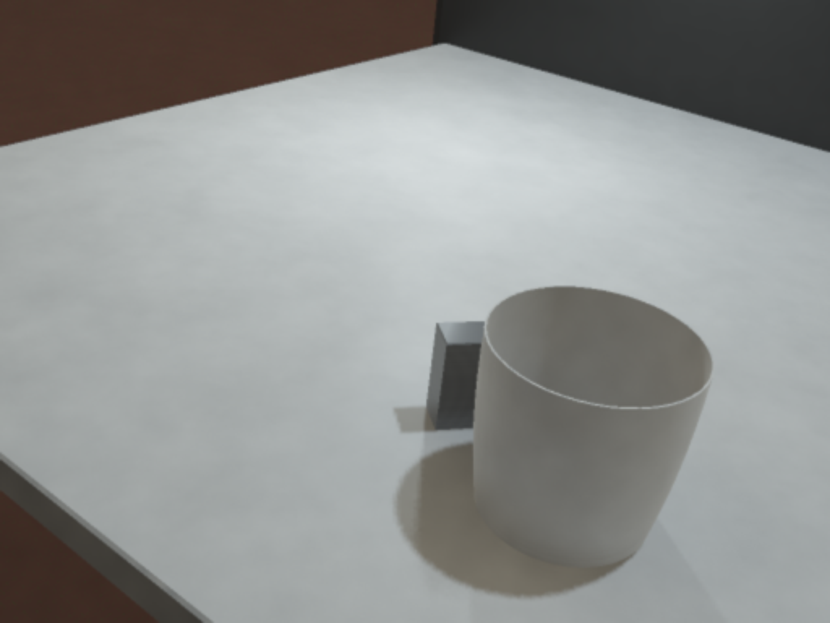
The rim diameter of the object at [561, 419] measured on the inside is 11.4 cm.
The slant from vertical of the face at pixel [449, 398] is 0 degrees.
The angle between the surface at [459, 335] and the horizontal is 1 degree.
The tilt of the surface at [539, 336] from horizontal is 88 degrees.
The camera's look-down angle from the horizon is 30 degrees.
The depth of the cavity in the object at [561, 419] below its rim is 10.0 cm.
